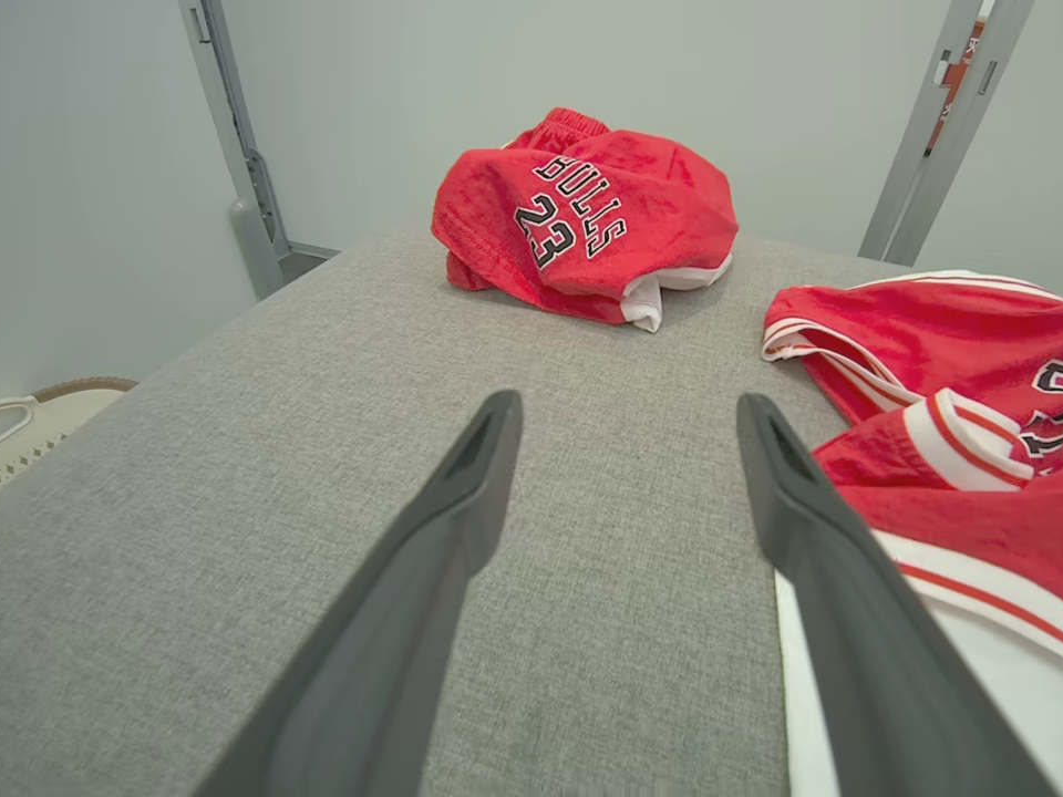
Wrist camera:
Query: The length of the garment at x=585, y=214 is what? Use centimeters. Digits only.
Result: 17.0
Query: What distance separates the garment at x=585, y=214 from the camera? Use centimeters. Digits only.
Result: 29.7
